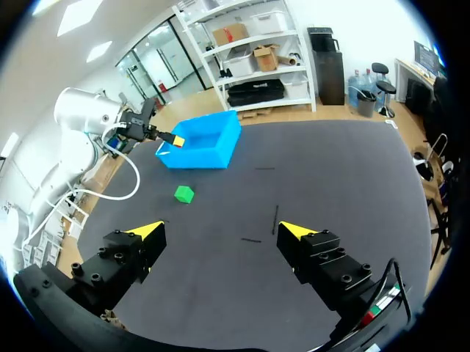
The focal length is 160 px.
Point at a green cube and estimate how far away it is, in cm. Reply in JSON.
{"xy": [183, 193], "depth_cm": 35.0}
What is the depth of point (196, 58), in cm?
292.4
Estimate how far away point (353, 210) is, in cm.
20.3
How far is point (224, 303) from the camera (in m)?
0.189
